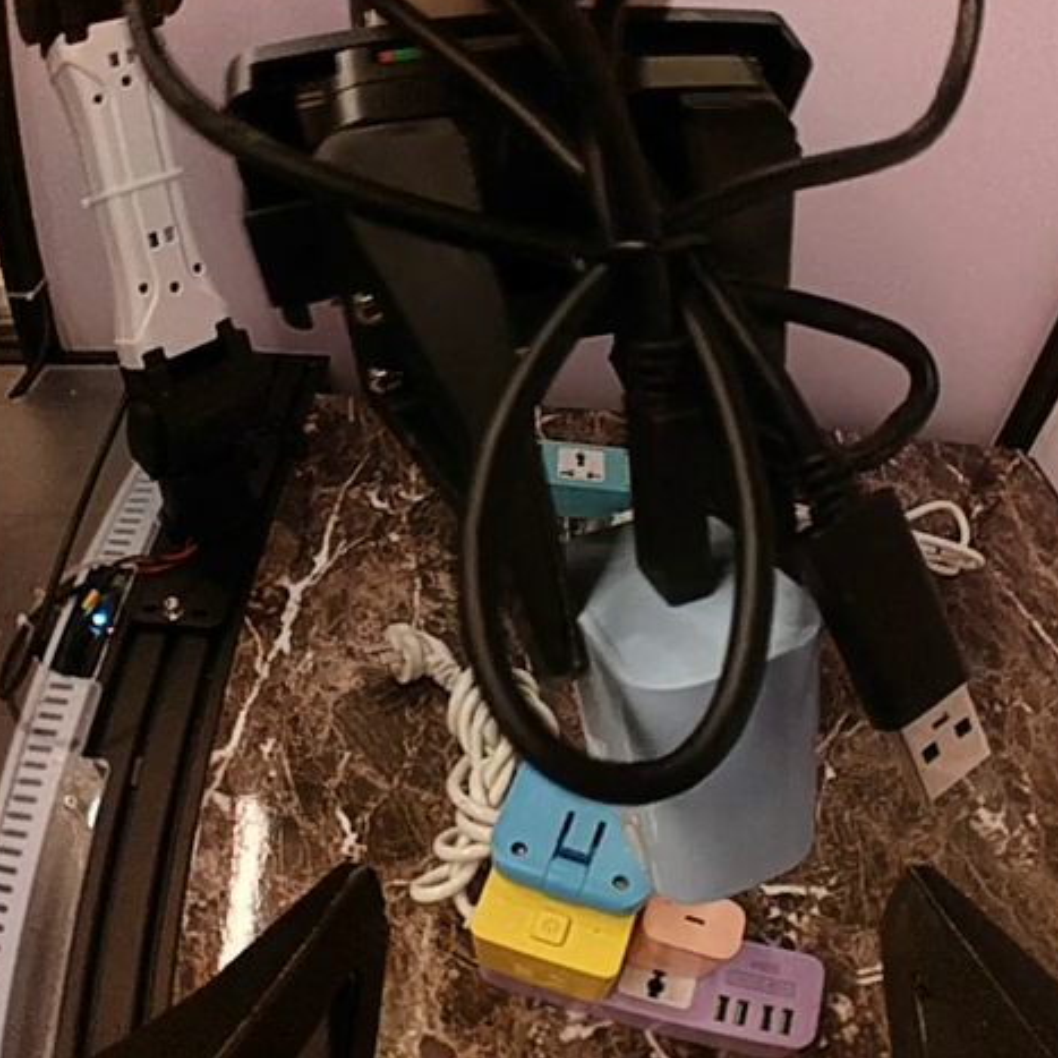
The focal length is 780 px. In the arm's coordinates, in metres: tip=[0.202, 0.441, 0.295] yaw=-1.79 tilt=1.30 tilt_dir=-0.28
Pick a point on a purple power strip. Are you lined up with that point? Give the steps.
Purple power strip: at (760, 1004)
Where the gripper would land if lowered straight down: (638, 912)
Gap right in the image ≈ 0.108 m
Gap up in the image ≈ 0.045 m (as if seen from straight overhead; perspective puts the point's pixel below the landing spot)
Image right, in the arm's axes = (cos(yaw), sin(yaw)) = (cos(-1.79), sin(-1.79)) = (-0.217, -0.976)
Image up, in the arm's axes = (-sin(yaw), cos(yaw)) = (0.976, -0.217)
Move = gap right × image right + gap up × image up = 0.108 × (-0.217, -0.976) + 0.045 × (0.976, -0.217) = (0.020, -0.115) m
Target = tip + move = (0.202, 0.441) + (0.020, -0.115) = (0.222, 0.326) m
Distance to move = √(0.020² + (-0.115)²) = 0.117 m
Lined up (within 0.02 m)? 0.117 ≥ 0.02, so no
